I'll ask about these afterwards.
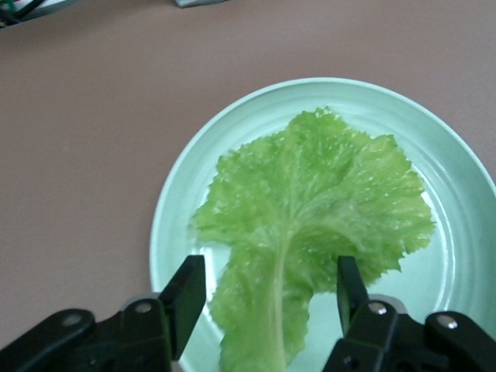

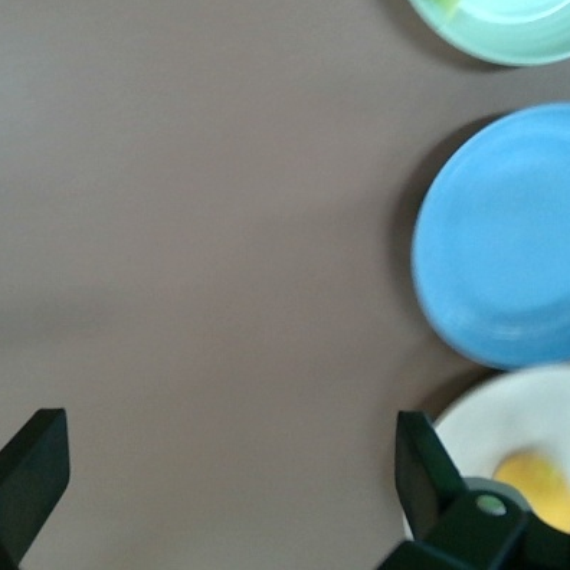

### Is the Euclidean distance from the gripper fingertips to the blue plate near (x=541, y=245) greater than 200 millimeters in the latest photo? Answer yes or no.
yes

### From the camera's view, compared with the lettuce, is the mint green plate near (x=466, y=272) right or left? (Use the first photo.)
right

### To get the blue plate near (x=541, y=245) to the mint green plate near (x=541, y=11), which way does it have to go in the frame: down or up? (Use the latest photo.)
up

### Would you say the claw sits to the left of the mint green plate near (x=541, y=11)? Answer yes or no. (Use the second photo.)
yes

